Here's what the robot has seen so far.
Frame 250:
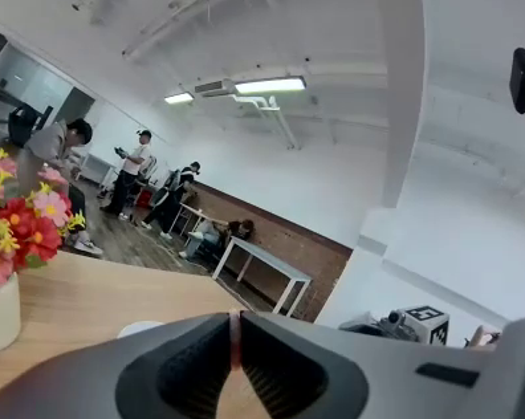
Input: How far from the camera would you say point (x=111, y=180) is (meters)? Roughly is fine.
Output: 4.3 m
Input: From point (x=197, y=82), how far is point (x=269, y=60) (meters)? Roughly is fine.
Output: 2.1 m
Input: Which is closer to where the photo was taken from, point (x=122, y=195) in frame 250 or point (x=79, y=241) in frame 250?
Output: Point (x=79, y=241) in frame 250
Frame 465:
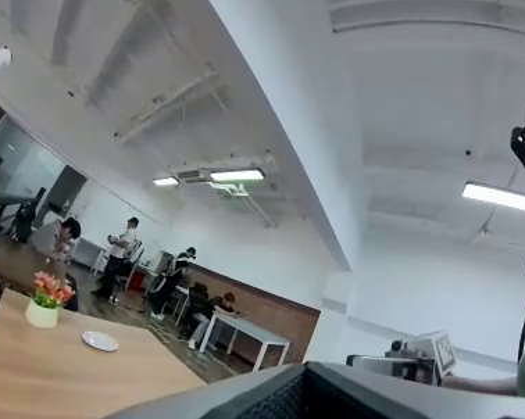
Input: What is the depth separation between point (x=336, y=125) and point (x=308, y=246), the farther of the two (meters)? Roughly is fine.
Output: 1.9 m
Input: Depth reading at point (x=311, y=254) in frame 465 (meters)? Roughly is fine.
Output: 3.6 m
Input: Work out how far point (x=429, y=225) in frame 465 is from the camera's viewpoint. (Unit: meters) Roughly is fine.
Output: 2.4 m
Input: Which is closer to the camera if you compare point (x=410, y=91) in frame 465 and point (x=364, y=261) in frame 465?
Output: Point (x=410, y=91) in frame 465
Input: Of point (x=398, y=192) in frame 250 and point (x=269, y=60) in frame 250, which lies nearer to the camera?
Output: Point (x=398, y=192) in frame 250
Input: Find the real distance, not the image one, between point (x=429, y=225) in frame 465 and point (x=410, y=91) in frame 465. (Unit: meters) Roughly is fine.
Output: 1.9 m
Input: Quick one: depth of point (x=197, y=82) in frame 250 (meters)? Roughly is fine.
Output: 4.0 m
